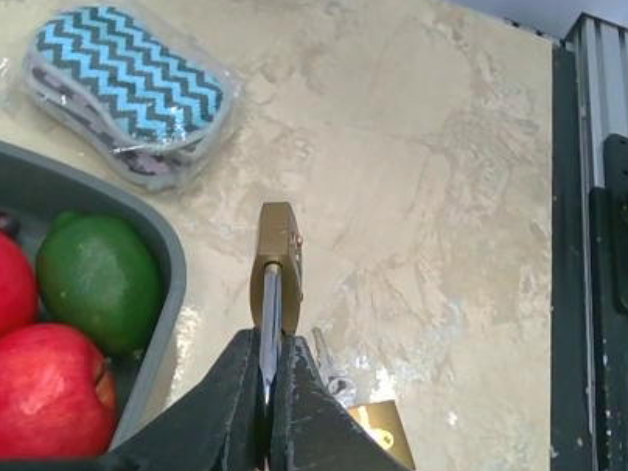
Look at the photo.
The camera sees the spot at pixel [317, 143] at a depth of 507 mm.
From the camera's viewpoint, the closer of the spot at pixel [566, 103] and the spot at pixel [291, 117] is the spot at pixel [291, 117].
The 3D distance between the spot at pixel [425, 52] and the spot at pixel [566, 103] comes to 154 mm.
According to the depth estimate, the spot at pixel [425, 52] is 608 mm from the camera.
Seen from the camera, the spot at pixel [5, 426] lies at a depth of 272 mm.
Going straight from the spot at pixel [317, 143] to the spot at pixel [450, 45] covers 215 mm.
